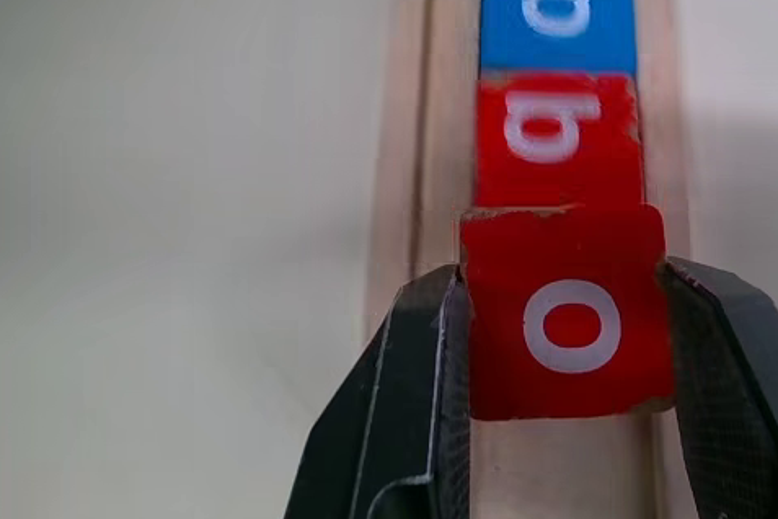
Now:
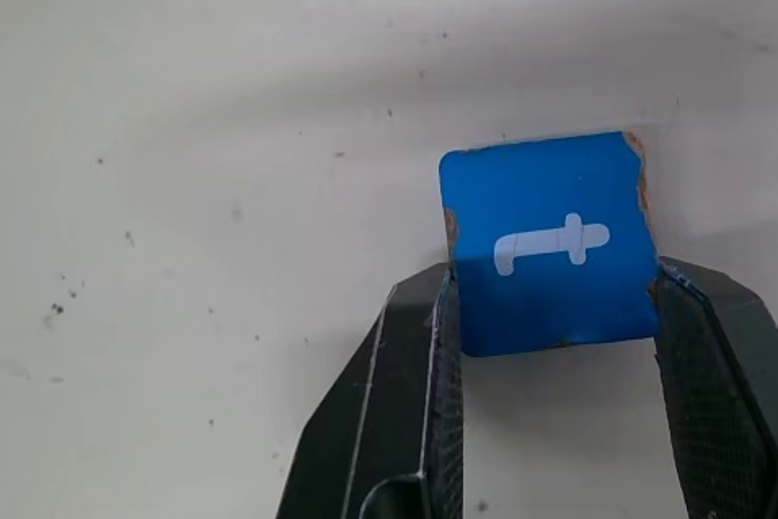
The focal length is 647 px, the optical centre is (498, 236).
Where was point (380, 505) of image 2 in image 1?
on the gripper
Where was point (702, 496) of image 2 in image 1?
on the gripper
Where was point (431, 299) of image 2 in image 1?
on the gripper
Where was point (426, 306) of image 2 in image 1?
on the gripper
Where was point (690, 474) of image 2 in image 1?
on the gripper
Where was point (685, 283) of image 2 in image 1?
on the gripper
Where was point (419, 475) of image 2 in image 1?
on the gripper
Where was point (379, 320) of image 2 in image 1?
on the gripper
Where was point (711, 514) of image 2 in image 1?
on the gripper
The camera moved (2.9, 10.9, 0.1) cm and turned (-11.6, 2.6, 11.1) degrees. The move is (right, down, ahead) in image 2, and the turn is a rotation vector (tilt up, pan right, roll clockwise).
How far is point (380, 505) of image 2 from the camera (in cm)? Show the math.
In image 1: it moves with the camera, so can't triangulate
Depth ≈ 5.9 cm
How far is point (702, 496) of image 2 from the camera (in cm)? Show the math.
In image 1: it moves with the camera, so can't triangulate
Depth ≈ 7.4 cm
